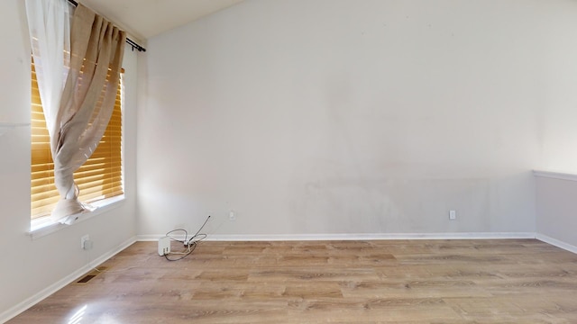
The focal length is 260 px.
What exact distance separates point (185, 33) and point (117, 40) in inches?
32.2

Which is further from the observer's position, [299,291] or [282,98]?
[282,98]

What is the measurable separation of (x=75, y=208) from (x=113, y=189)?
88cm

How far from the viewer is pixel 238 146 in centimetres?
344

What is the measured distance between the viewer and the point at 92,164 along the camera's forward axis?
2750mm

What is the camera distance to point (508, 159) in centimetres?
348

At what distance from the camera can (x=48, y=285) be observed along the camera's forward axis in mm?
2176

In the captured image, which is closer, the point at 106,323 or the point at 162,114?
the point at 106,323

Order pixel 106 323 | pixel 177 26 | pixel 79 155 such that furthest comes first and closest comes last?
pixel 177 26
pixel 79 155
pixel 106 323

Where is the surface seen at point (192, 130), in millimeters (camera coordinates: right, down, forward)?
(-1240, -402, 3416)

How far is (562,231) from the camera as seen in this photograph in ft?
10.5

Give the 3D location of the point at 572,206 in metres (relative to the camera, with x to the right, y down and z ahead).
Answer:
(3.32, 0.52, 3.09)

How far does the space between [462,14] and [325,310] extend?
390cm

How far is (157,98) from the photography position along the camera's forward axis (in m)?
3.39

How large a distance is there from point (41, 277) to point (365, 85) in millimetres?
3772

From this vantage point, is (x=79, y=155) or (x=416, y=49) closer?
(x=79, y=155)

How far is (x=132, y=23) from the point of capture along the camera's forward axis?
3.00m

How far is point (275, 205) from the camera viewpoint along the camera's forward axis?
3477 millimetres

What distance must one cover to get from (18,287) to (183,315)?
4.00 feet

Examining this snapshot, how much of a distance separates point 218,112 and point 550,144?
435 cm

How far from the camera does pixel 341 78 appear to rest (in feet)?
11.2

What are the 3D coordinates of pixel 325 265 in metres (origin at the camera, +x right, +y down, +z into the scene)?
(0.37, 1.07, 2.71)

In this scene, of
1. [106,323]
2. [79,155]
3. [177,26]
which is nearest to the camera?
[106,323]
